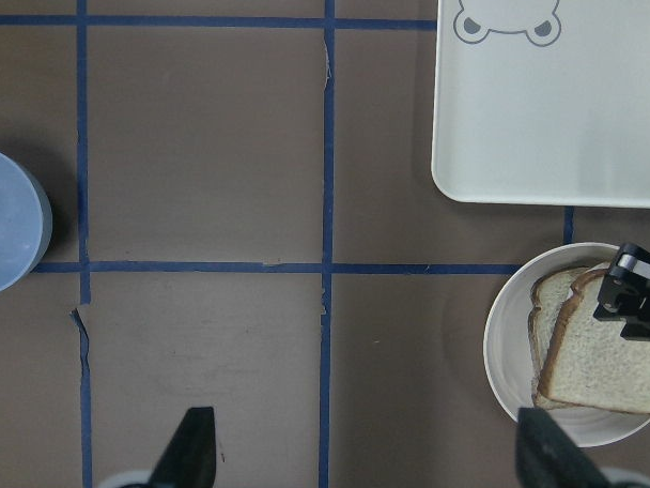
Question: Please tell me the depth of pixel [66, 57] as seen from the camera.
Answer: Approximately 0.478 m.

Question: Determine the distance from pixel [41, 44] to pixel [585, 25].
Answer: I'd say 0.530 m.

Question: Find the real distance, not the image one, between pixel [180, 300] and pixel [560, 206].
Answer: I get 0.390 m.

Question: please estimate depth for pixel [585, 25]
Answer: 0.482 m from the camera.

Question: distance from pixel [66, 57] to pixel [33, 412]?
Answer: 0.354 m or so.

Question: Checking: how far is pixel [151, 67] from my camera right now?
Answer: 0.480 m from the camera.

